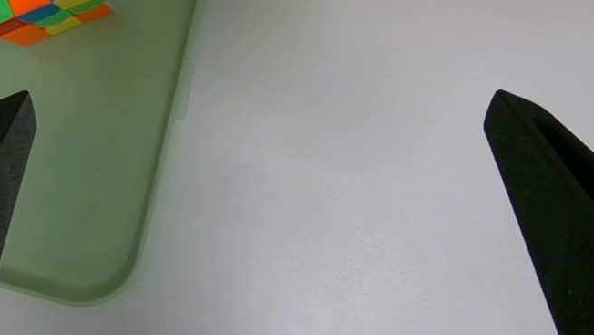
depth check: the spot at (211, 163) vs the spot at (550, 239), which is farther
The more distant is the spot at (211, 163).
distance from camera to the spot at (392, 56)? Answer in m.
Around 0.327 m.
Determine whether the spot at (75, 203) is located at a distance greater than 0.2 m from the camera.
yes
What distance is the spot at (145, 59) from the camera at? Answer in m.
0.313 m from the camera.
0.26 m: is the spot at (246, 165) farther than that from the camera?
yes
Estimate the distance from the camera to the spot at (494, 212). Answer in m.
0.338 m from the camera.
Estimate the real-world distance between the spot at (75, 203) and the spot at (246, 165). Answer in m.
Looks like 0.097 m.
